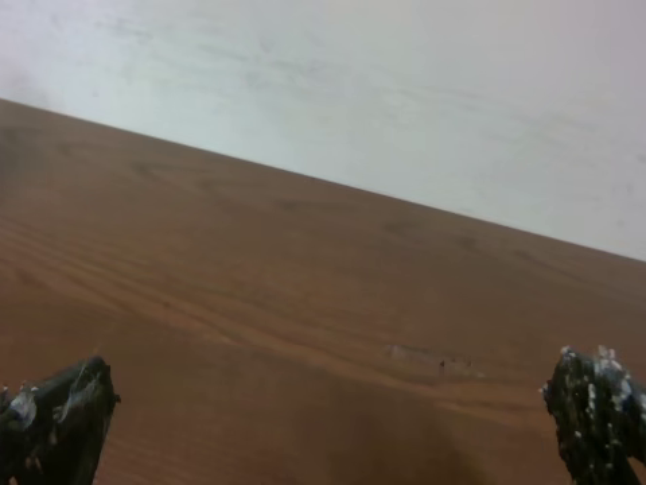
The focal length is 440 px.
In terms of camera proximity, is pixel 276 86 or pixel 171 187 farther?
pixel 276 86

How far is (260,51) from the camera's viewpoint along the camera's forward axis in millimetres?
570

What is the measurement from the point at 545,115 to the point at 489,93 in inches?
2.92

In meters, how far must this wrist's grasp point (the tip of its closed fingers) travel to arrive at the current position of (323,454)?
0.197

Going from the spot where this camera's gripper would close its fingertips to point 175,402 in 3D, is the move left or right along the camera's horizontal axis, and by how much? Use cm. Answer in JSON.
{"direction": "left", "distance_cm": 9.5}

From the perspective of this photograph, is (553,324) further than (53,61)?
No

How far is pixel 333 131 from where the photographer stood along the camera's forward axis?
60.0 cm

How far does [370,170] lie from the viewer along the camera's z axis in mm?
616

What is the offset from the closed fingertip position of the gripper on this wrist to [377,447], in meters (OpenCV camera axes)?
(0.035, 0.096, 0.182)

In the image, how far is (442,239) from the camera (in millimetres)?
529

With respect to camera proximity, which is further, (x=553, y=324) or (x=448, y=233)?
(x=448, y=233)

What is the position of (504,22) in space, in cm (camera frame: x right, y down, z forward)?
(20.8, -25.3, 49.7)

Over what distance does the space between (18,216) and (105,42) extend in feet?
1.033

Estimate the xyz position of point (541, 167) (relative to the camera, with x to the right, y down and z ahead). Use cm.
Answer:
(28.4, -9.7, 56.5)

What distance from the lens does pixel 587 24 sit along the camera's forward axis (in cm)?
48.2

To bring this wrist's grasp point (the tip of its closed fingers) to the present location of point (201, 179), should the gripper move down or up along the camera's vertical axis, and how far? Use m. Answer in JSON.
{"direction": "up", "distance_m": 0.114}

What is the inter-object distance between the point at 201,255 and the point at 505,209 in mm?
415

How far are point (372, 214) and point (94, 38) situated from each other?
46.2 cm

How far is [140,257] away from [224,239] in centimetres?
8.4

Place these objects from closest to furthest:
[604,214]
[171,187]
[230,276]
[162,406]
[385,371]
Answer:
[162,406], [385,371], [230,276], [171,187], [604,214]

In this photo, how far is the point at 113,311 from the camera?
1.113 feet

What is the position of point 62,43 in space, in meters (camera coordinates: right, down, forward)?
(-0.376, -0.287, 0.621)

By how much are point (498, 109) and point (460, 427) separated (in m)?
0.400

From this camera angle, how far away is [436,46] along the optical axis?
523 mm

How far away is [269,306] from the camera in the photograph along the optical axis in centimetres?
37.4

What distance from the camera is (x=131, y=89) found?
0.632m

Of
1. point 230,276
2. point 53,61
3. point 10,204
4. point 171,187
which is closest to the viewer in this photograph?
point 230,276
